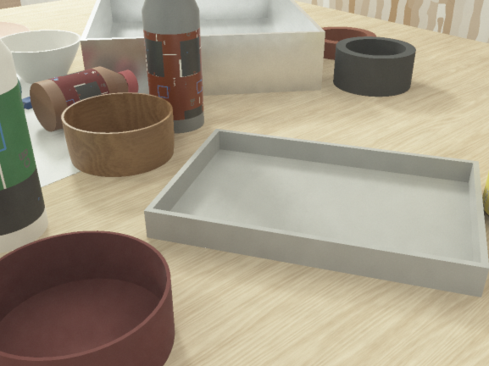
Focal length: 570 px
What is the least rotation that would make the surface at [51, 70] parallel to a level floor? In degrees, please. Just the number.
59
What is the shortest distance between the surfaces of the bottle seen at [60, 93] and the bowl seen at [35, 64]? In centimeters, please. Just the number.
8.6
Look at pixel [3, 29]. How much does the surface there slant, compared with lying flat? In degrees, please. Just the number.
22
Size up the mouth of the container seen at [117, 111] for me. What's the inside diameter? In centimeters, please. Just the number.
9.9
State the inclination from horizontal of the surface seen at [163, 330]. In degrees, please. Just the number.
89
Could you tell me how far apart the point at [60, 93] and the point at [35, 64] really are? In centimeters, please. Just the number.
15.4
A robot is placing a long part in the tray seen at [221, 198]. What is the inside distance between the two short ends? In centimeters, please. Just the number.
23.5
